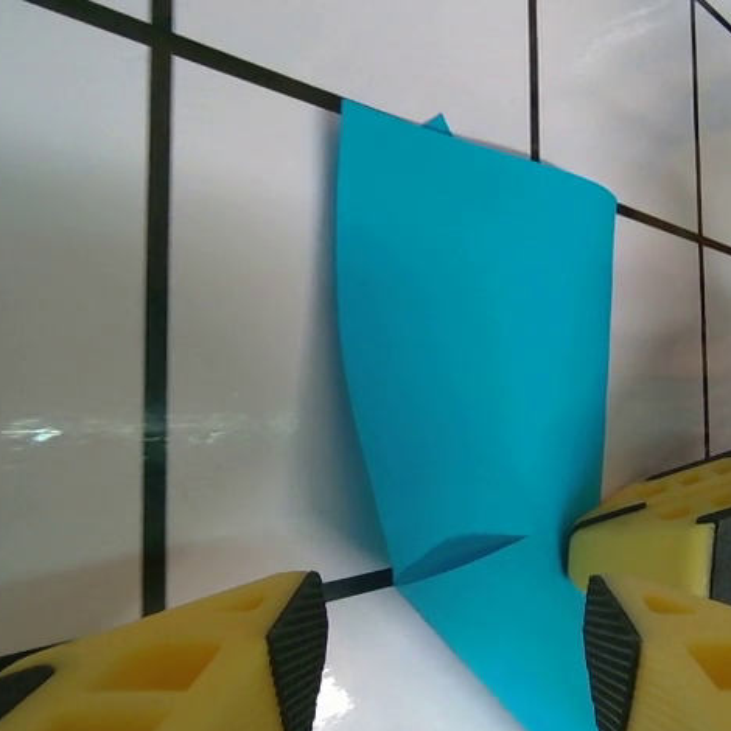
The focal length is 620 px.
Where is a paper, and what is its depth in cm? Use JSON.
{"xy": [475, 248], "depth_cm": 15.2}
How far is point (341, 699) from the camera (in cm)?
12.3
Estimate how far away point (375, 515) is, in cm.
13.1
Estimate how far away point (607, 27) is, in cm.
19.9
